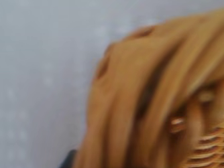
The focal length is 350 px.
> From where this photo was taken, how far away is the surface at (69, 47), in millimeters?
166 millimeters, roughly.
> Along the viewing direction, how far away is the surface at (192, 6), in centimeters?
It's roughly 17.8 centimeters from the lens.
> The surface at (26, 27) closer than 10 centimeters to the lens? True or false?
false
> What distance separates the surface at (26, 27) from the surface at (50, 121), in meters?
I'd say 0.050 meters.
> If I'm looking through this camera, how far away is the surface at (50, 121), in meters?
Roughly 0.178 meters.
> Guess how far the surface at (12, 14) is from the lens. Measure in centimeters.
15.1 centimeters from the camera.
